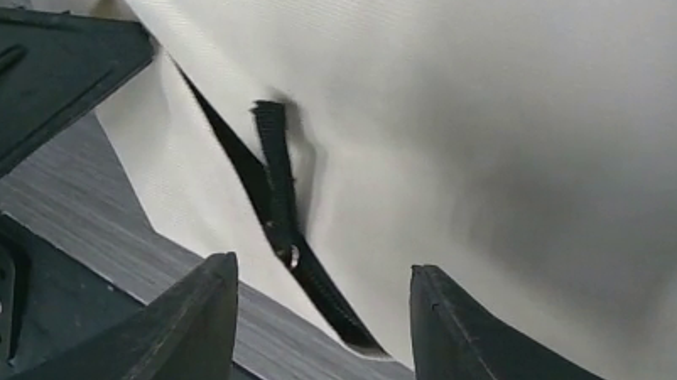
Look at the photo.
- From fingertips to the spot at (281, 198), what's the distance in centimeters? Return JSON.
- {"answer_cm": 4.2}
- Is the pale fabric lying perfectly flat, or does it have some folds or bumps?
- It is not perfectly flat; it has soft bumps and shadowed dips.
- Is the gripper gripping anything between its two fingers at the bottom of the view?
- No, the two fingers are apart with nothing gripped between them.
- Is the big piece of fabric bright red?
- No, it's off-white.
